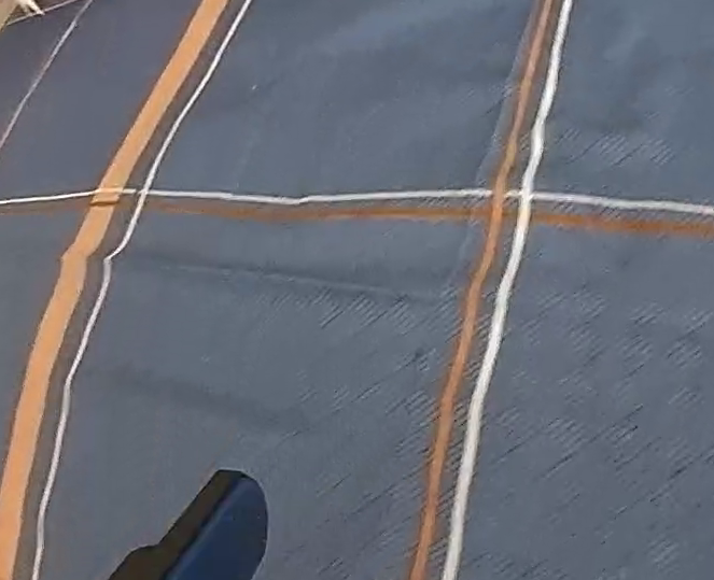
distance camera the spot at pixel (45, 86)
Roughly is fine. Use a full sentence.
Measured from the camera, the spot at pixel (45, 86) is 47 cm away.
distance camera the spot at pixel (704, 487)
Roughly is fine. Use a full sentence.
Measured from the camera, the spot at pixel (704, 487) is 16 cm away.
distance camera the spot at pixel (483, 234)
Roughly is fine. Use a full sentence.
Measured from the camera, the spot at pixel (483, 234) is 23 cm away.
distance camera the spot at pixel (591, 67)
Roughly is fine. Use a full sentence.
Measured from the camera, the spot at pixel (591, 67) is 24 cm away.
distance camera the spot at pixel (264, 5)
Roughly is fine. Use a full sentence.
Measured from the camera, the spot at pixel (264, 5) is 36 cm away.
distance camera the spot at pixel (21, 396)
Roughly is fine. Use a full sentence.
Measured from the camera, the spot at pixel (21, 396) is 31 cm away.
